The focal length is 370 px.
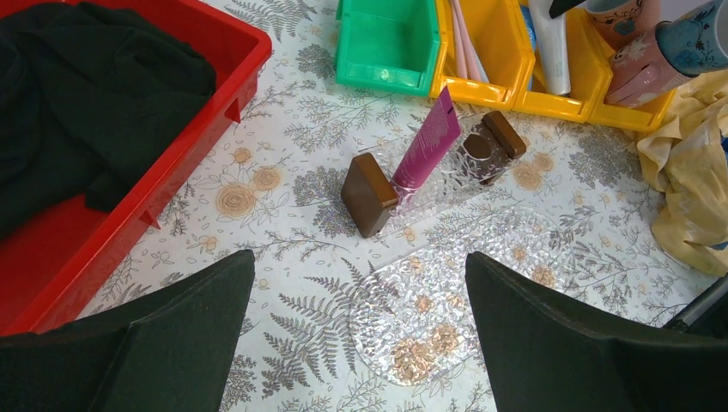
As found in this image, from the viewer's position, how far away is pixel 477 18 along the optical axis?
0.554 metres

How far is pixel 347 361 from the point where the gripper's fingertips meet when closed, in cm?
22.4

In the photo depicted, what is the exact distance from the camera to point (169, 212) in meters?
0.361

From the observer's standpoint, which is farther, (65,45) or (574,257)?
(574,257)

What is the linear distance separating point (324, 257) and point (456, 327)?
0.499 feet

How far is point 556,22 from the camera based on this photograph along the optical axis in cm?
51.5

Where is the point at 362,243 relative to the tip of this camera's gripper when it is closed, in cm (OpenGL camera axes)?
(-0.1, -1.7, -24.3)

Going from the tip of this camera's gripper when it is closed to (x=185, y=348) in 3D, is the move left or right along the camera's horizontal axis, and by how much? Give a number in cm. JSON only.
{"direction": "left", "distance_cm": 4.4}

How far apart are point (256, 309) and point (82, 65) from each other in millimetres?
274

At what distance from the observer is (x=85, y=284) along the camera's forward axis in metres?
0.285

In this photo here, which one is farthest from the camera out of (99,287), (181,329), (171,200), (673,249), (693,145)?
(693,145)

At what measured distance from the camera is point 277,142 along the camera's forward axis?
0.422m

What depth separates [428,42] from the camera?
0.455 meters

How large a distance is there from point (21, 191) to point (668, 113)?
30.66 inches

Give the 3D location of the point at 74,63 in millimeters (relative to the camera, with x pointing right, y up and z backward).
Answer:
(-265, 134, -332)

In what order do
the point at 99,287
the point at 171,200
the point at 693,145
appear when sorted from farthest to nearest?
the point at 693,145, the point at 171,200, the point at 99,287

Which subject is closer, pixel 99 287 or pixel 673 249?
pixel 99 287

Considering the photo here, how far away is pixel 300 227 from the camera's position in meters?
0.385

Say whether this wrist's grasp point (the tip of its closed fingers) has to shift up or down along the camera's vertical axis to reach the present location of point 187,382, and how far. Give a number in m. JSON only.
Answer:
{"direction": "down", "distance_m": 0.026}

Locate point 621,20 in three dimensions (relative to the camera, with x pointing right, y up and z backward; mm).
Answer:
(347, 258, -496)

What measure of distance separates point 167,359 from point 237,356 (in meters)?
0.261

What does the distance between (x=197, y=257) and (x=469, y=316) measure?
0.277 m

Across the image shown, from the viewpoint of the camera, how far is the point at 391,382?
33.8 centimetres

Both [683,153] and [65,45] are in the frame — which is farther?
[683,153]

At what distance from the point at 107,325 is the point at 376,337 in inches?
11.89

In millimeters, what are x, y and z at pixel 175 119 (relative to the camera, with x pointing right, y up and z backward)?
(-159, 75, -306)

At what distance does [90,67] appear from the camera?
33.6cm
